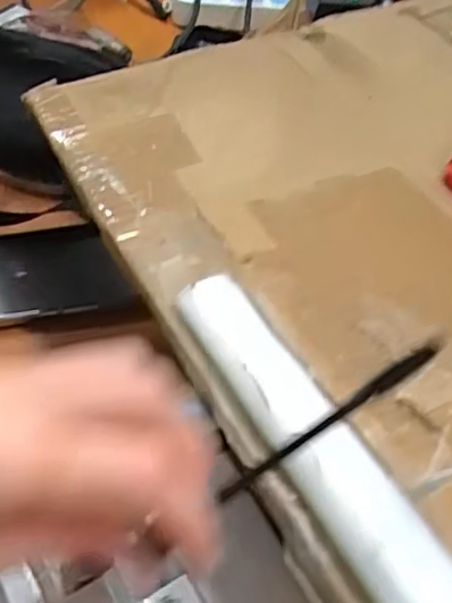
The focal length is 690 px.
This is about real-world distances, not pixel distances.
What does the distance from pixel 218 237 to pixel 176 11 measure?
18.86 inches

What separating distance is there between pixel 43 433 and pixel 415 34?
373 mm

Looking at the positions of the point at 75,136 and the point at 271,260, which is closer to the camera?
the point at 271,260

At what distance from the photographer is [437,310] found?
280mm

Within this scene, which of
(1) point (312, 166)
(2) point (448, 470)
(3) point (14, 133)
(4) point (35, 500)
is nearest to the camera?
(4) point (35, 500)

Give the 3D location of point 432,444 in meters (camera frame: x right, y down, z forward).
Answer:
(0.069, 0.049, 0.245)

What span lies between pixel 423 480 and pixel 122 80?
0.879 feet

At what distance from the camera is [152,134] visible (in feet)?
1.178

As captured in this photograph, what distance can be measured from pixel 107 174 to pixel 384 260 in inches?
5.36

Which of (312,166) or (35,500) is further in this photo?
(312,166)

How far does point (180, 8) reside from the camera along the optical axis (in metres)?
0.693

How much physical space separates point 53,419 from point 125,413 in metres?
0.018

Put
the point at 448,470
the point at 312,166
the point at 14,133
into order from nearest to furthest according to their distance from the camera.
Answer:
the point at 448,470
the point at 312,166
the point at 14,133

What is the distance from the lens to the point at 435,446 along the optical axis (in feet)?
0.804

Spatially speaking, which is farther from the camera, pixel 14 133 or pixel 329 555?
pixel 14 133

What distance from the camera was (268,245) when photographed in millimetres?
302

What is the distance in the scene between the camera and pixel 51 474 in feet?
0.527

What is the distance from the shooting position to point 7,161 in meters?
0.508

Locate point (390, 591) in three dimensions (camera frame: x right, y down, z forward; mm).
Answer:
(45, 80, 198)

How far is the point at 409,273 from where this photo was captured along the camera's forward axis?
11.46 inches

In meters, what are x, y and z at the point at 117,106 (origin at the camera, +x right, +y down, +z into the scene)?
(-0.059, -0.106, 0.368)

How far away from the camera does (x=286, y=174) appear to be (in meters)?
0.335

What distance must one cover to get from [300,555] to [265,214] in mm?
154
